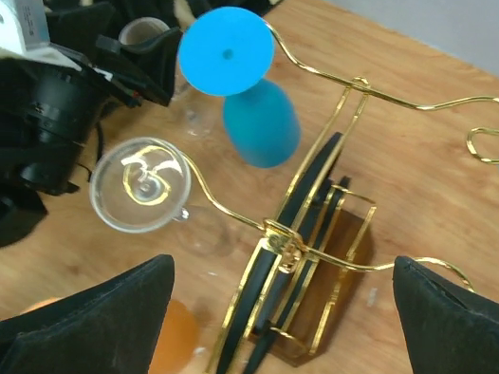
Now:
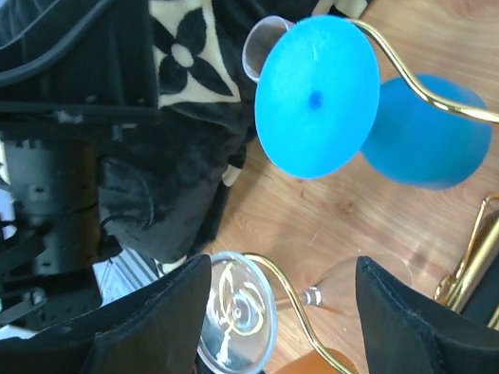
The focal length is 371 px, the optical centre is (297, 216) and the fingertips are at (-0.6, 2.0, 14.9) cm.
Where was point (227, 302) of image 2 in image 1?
[133, 182]
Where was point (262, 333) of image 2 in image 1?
[161, 205]
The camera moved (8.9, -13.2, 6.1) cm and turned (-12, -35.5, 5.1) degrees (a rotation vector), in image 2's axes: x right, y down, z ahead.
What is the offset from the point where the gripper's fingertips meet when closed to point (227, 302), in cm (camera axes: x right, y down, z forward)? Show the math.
In image 1: (133, 182)
Lens distortion: small
Without the rotation = (133, 182) rotated by (12, 35.5, -5.1) degrees = (367, 108)
Disparity in y = 108 − 302 = -194 px
Pixels from centre = 108 − 216 = -108 px
Depth = (focal length × move down − pixels from centre × move ahead) / disparity = (371 × (-13.2) − (-108) × 6.1) / (-194) = (-4897.2 − (-658.8)) / (-194) = -4238.4 / (-194) = 21.8 cm
Right of the camera = (x − centre x) × depth / focal length = (227 − 297) × 21.8 / 371 = -4.1 cm
Down from the camera = (y − centre y) × depth / focal length = (302 − 216) × 21.8 / 371 = 5.1 cm
Offset = (right, down, depth) − fingertips = (-4.1, 5.1, 21.8) − (-0.6, 2.0, 14.9) = (-3.5, 3.1, 6.9) cm
Is that point where the fingertips would close? no
